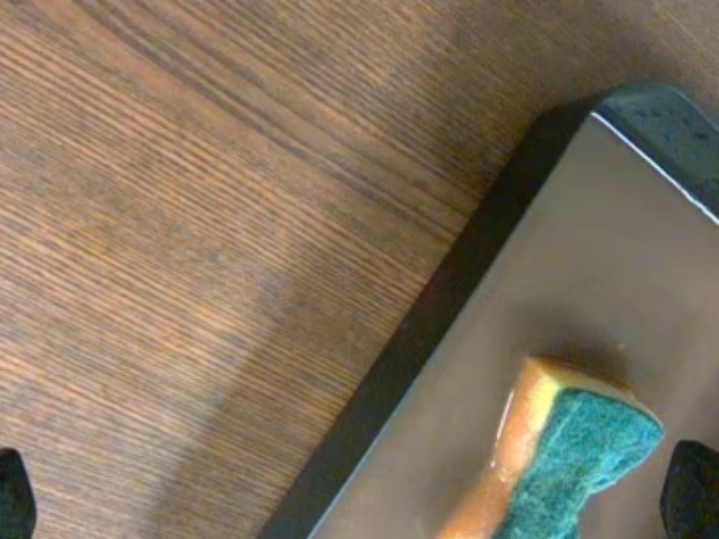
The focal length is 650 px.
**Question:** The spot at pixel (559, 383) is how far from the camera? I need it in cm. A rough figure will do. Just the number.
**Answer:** 23

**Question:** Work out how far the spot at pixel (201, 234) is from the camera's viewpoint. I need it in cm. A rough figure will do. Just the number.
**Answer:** 21

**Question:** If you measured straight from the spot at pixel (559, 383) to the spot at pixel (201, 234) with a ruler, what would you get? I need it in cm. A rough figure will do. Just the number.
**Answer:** 14

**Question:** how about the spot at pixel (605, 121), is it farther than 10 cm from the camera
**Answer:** yes

